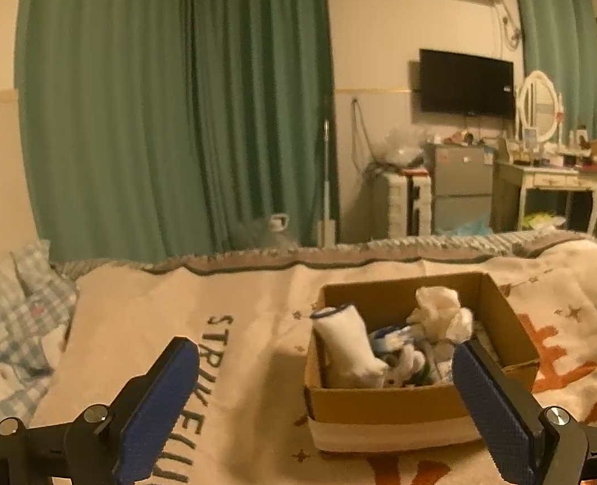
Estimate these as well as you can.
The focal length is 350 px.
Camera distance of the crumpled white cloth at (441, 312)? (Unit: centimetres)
34.8 cm
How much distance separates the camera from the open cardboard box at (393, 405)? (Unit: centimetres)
25.5 cm
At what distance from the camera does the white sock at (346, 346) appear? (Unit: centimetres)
33.4 cm
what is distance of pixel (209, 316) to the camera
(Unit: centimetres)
54.1 cm
